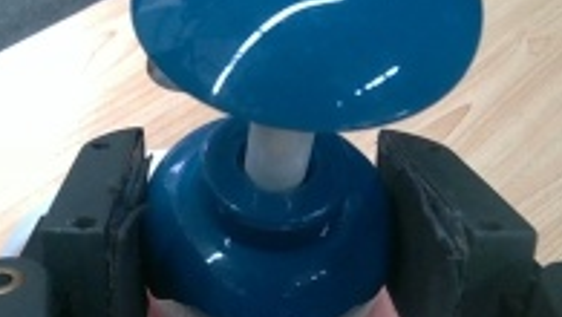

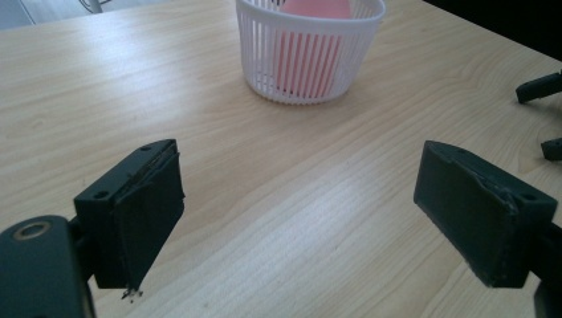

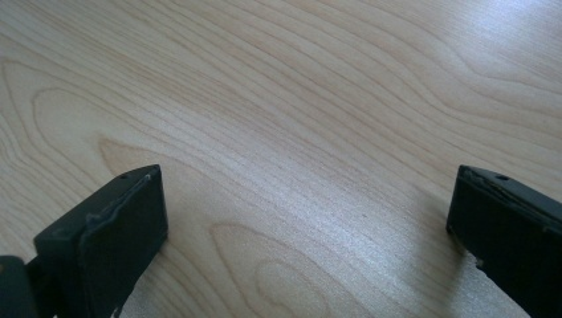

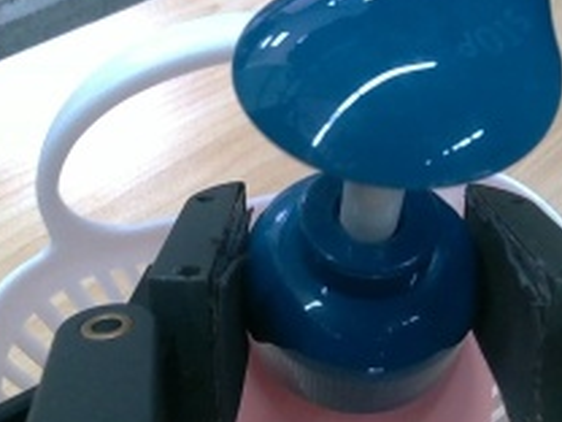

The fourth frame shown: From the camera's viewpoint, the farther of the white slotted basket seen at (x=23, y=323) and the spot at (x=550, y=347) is the white slotted basket seen at (x=23, y=323).
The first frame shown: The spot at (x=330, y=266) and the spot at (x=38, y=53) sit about 13.6 in from each other.
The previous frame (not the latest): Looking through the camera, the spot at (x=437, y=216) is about 3.9 in away.
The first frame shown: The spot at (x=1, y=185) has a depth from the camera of 12.4 in.
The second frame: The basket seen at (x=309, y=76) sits 10.8 in from the camera.
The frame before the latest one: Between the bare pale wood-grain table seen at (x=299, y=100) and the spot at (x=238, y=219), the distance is 2.2 in.
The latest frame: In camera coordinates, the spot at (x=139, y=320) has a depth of 2.9 in.
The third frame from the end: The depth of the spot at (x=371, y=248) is 8.3 in.
